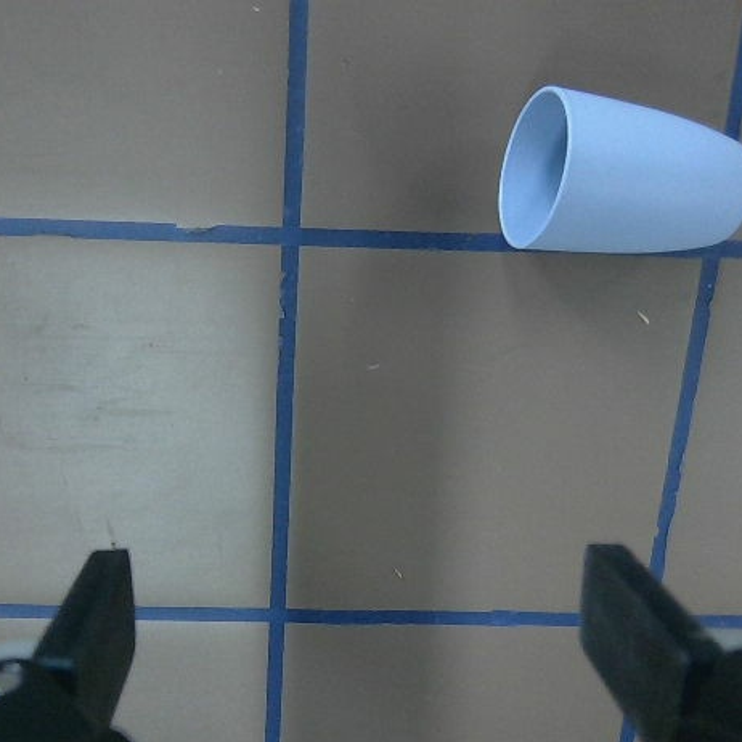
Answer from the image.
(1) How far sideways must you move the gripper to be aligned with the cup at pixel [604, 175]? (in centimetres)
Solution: right by 12.0 centimeters
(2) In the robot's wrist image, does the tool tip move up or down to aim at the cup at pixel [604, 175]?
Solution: up
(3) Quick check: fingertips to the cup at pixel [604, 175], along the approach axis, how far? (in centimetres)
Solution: approximately 20.4 centimeters
